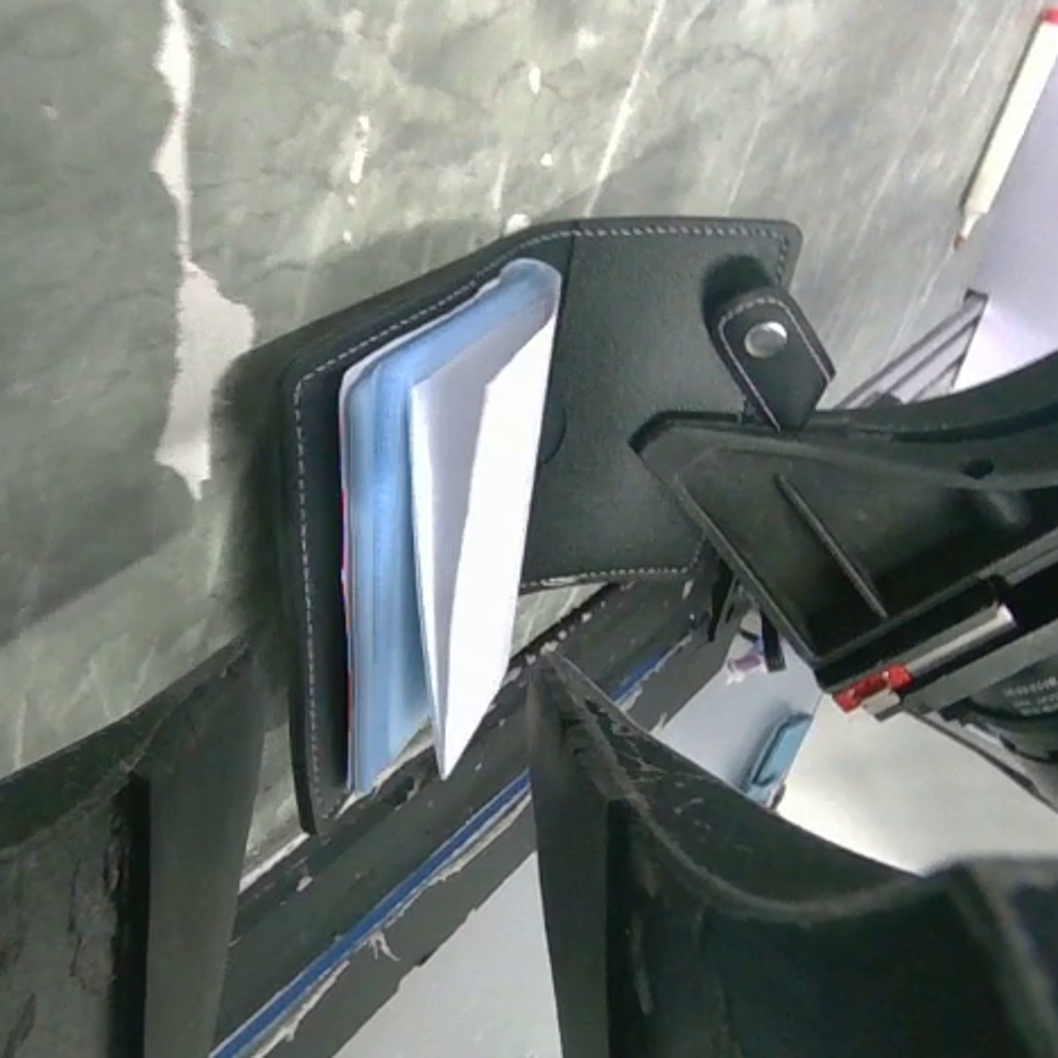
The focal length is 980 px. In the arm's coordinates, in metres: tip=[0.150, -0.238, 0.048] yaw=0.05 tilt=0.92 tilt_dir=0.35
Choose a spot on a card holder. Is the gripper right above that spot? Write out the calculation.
Card holder: pixel (658, 272)
Where the gripper would land: (199, 547)
Offset right in the picture ≈ 0.119 m
Offset up in the picture ≈ 0.020 m
Picture right, in the arm's axes = (cos(yaw), sin(yaw)) = (cos(0.05), sin(0.05)) = (0.999, 0.050)
Picture up, in the arm's axes = (-sin(yaw), cos(yaw)) = (-0.050, 0.999)
Move = offset right × picture right + offset up × picture up = 0.119 × (0.999, 0.050) + 0.020 × (-0.050, 0.999) = (0.118, 0.026) m
Goal = tip + move = (0.150, -0.238) + (0.118, 0.026) = (0.268, -0.212) m
Length of the move = √(0.118² + 0.026²) = 0.121 m
Lined up (within 0.02 m)? 0.121 ≥ 0.02, so no
